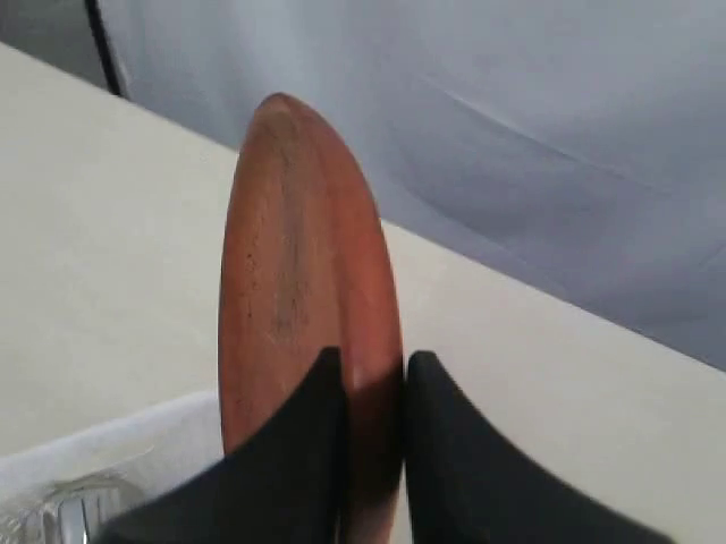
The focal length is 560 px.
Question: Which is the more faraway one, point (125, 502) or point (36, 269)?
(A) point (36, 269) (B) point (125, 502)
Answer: A

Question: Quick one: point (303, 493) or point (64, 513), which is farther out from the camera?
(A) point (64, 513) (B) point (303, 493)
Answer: A

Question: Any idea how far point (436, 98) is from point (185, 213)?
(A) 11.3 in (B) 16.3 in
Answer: B

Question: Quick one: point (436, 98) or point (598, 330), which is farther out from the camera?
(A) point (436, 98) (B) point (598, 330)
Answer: A

